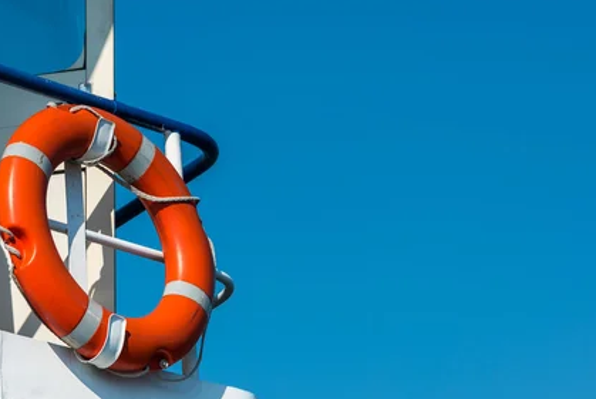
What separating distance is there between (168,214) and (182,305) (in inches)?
20.5

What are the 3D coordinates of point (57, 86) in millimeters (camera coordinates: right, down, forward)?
(-1200, -564, 8227)

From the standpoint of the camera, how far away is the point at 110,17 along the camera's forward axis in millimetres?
9316

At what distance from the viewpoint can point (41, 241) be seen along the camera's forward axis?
23.9ft

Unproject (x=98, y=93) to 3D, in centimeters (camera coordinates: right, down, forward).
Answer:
(-111, -59, 920)

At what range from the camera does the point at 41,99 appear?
30.1 ft

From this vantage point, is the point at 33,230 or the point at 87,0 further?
the point at 87,0

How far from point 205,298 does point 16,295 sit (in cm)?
130

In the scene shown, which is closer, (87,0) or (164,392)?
(164,392)

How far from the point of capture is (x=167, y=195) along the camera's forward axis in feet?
26.6

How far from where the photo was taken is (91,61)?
931 cm

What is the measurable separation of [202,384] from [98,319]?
2.52 feet

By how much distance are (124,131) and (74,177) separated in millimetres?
355

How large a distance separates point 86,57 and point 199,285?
6.61 feet

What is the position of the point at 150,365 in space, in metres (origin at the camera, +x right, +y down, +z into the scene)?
(-0.68, 0.76, 7.57)

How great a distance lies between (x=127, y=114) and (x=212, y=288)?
3.46ft

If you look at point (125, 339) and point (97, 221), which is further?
point (97, 221)

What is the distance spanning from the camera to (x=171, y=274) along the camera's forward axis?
26.0 ft

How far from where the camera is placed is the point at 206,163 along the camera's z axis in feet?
30.0

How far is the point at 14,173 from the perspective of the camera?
740 centimetres

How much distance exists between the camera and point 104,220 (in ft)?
29.1
